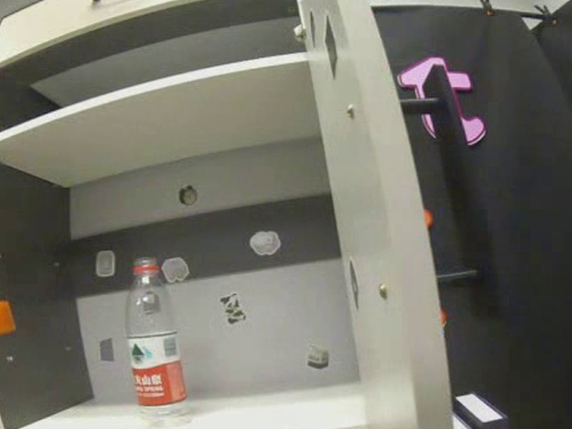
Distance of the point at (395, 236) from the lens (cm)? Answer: 16.1 cm.
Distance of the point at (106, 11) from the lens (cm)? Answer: 55.4 cm.
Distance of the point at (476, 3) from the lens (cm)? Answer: 131.6 cm.
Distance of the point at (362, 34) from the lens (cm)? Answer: 19.3 cm.
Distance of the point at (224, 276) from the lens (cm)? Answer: 78.2 cm.
